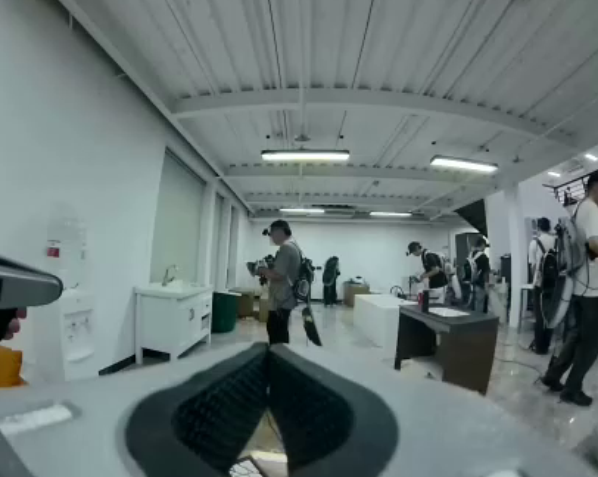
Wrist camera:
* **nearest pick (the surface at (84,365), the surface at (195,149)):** the surface at (84,365)
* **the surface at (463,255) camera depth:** 15.3 ft
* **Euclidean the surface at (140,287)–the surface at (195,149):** 7.2 ft
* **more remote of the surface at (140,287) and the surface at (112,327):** the surface at (140,287)
